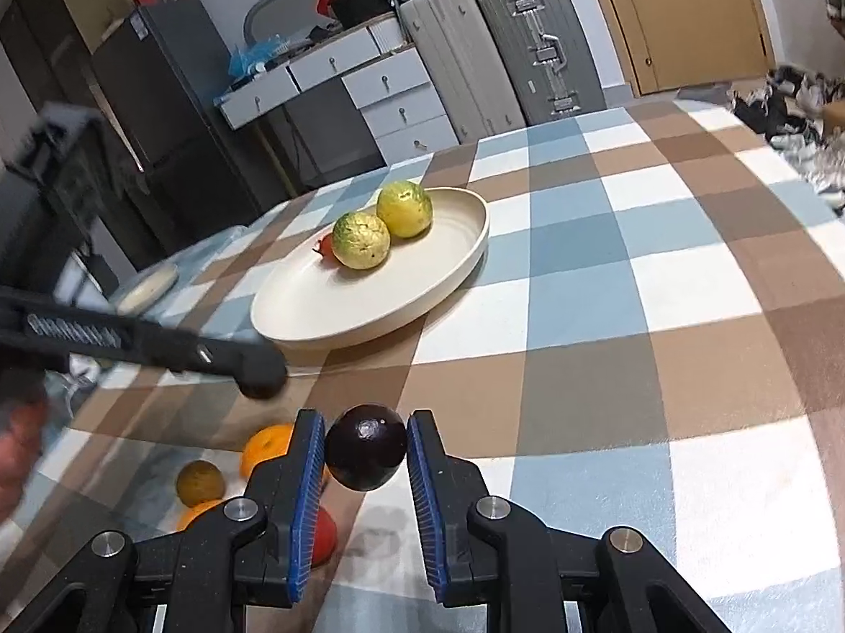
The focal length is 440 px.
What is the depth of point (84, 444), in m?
0.36
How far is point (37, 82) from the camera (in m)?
2.03
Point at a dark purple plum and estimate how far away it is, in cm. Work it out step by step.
Location: (365, 446)
Endpoints: (337, 482), (393, 410)
Apparent size = sqrt((393 - 337)^2 + (482 - 410)^2) = 91 px
True size ≈ 2.6 cm
Depth = focal length * true size / apparent size = 440 * 2.6 / 91 = 12.6 cm
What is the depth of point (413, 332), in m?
0.27
